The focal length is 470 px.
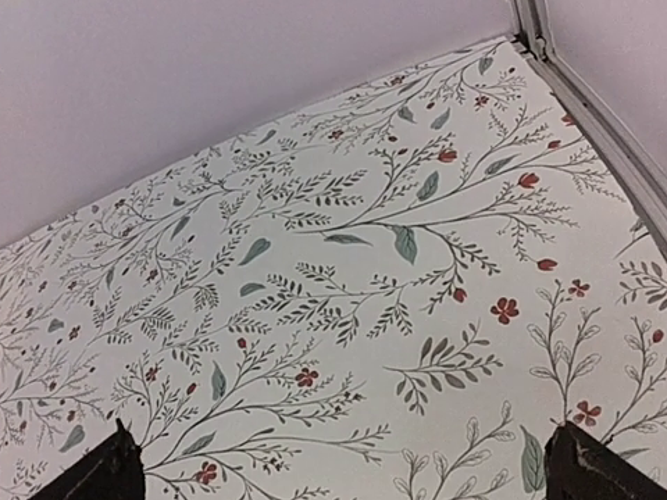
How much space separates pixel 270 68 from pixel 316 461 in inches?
16.19

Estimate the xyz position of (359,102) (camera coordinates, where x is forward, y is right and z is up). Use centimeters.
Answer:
(47.2, 2.7, 15.2)

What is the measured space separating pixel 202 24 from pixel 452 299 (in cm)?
38.5

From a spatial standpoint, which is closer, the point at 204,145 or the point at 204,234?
the point at 204,234

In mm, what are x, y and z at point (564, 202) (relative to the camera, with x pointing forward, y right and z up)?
(290, 154, 30)

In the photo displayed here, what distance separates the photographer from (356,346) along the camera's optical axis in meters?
0.291

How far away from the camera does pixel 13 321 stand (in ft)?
1.634

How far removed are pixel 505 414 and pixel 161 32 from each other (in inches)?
19.02

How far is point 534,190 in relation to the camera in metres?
0.307

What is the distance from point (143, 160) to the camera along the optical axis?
1.893 ft

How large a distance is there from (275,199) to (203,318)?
0.127 meters

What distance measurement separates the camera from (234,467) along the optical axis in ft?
0.881

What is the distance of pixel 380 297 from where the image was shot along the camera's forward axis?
12.11 inches

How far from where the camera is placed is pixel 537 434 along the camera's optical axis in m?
0.211

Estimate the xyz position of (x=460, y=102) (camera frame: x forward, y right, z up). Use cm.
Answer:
(40.5, 11.6, 13.3)

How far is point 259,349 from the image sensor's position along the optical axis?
0.320 meters

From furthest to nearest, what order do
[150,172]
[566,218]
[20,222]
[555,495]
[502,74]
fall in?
1. [20,222]
2. [150,172]
3. [502,74]
4. [566,218]
5. [555,495]

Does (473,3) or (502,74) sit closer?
(502,74)

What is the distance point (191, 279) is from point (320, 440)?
0.662 feet

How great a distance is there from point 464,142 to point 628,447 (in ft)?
0.858

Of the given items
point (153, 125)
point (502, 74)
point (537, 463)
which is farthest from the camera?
point (153, 125)

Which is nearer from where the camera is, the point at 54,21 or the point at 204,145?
the point at 54,21

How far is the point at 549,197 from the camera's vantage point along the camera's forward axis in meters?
0.297
